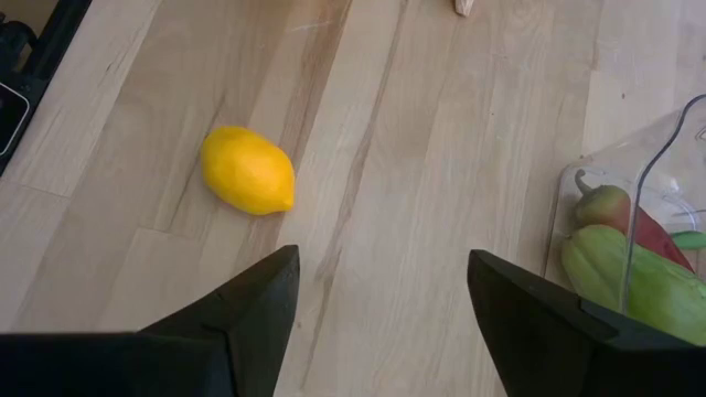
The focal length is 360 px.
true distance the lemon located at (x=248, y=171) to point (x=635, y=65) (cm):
39
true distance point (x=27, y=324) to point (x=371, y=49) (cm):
31
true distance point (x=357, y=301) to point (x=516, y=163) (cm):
18
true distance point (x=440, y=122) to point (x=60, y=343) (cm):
30
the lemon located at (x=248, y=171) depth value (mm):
219
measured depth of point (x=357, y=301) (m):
0.26
